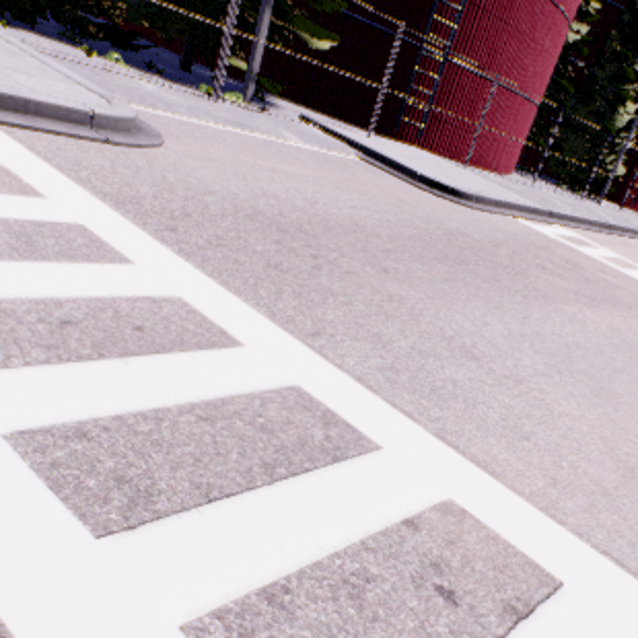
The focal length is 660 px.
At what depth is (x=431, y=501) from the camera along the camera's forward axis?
147 inches

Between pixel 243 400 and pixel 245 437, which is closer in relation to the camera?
pixel 245 437

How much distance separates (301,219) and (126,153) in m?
2.28

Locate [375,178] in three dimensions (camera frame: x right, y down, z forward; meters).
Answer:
(1.34, -2.97, 15.05)

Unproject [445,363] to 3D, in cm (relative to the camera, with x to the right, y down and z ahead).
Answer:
(116, 41, 592)

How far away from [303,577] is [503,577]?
3.62 ft

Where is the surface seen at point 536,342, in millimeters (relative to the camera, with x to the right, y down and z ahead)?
(2535, 271, 7420)

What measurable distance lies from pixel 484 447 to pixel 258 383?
1647 millimetres

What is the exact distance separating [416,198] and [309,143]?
10.2 feet

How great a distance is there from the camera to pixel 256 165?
11.6 m

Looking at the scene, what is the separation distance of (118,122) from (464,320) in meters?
5.58

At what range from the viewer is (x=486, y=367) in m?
6.15

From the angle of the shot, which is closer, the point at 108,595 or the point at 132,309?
the point at 108,595

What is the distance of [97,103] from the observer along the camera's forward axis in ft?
33.9

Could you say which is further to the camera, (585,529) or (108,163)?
(108,163)

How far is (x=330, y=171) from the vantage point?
1369cm

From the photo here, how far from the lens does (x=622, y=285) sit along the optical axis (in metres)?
13.3

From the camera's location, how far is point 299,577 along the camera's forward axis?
2.89 metres

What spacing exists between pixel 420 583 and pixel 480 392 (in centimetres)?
274

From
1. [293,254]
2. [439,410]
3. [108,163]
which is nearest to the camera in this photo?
[439,410]

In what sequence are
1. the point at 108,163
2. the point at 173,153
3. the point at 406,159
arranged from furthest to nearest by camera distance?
the point at 406,159
the point at 173,153
the point at 108,163

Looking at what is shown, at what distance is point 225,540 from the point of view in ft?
9.87

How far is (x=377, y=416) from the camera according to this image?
180 inches
